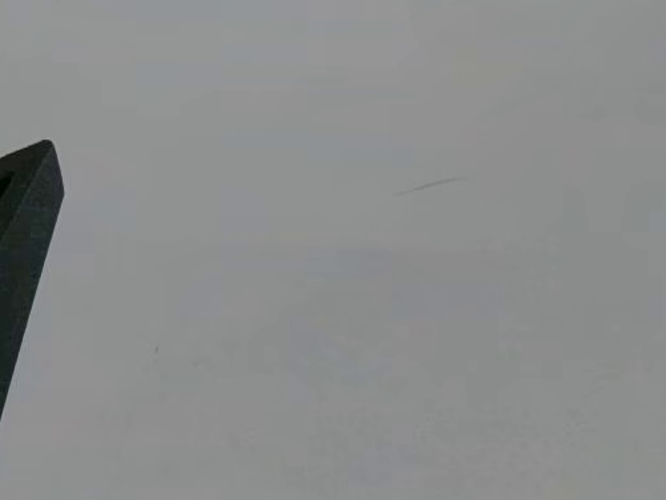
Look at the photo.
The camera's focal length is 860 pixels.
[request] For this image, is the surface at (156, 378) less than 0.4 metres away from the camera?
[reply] yes
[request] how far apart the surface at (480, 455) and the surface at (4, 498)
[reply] 0.128 metres or so.
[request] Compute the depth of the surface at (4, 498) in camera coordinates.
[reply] Approximately 0.224 metres.
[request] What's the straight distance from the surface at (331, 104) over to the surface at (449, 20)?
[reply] Looks like 0.088 metres.
